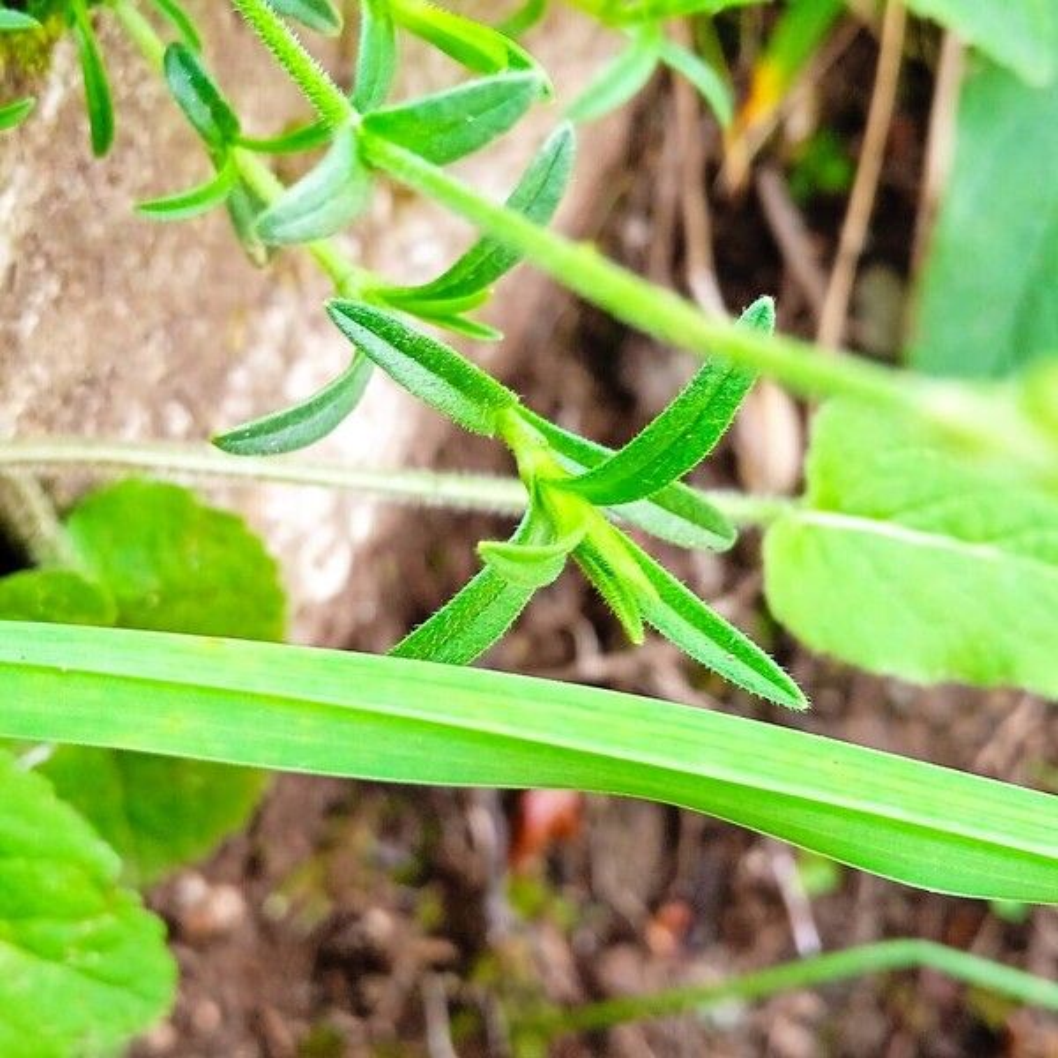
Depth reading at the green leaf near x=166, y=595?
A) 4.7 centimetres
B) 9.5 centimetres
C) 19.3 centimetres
C)
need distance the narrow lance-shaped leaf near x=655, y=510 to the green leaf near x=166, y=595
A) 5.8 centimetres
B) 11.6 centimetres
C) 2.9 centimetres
A)
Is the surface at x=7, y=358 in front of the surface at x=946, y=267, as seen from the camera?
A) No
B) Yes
B)
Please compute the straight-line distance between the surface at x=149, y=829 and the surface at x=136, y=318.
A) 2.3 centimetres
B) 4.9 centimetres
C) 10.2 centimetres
B)
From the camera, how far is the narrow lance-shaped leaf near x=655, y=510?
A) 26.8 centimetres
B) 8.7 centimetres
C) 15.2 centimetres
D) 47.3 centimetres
C)
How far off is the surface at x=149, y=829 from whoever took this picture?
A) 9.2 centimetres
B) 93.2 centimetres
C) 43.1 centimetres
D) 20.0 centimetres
D)
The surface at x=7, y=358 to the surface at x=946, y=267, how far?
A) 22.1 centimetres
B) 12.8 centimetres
B)
